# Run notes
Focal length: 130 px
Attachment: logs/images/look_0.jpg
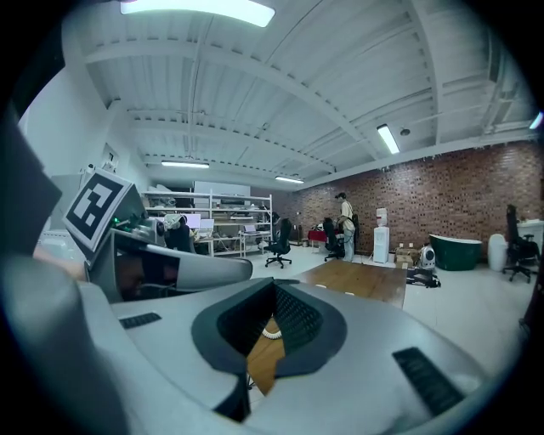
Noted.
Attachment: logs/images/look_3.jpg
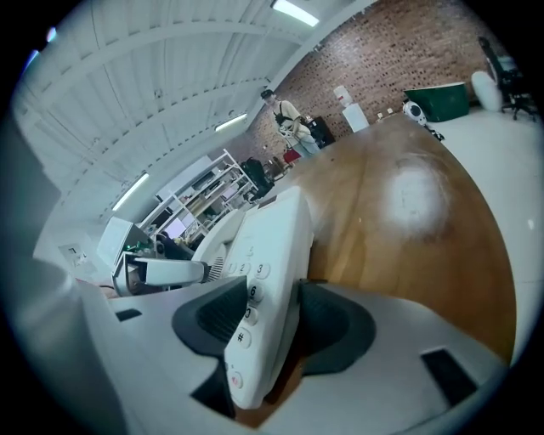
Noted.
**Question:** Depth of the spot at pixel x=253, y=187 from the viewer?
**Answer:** Approx. 11.8 ft

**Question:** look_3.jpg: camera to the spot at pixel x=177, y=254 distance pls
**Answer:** Approx. 5.2 ft

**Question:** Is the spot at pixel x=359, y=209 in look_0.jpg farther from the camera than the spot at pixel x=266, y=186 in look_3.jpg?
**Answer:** Yes

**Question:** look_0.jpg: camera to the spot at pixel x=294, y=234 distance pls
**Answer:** Approx. 17.5 ft

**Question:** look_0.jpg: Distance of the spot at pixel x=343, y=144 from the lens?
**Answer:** Approx. 8.3 ft

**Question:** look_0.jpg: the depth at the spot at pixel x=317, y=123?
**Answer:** Approx. 6.4 ft

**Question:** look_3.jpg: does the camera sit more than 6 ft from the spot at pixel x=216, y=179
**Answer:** Yes

